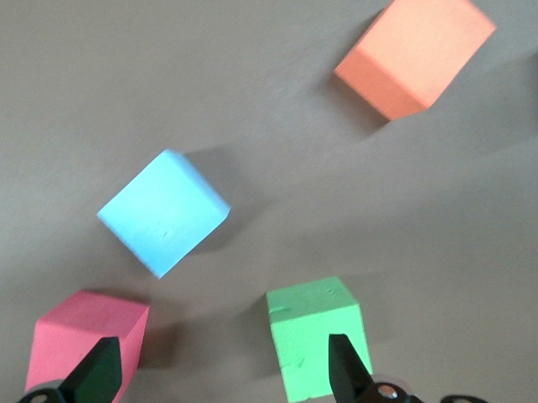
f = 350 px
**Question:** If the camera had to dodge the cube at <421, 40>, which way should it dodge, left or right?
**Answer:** left

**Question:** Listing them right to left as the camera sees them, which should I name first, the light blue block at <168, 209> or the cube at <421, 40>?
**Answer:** the cube

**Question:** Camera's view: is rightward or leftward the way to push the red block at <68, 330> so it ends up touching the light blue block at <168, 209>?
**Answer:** rightward

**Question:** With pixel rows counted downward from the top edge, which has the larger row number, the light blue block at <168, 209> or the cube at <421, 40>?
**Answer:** the light blue block

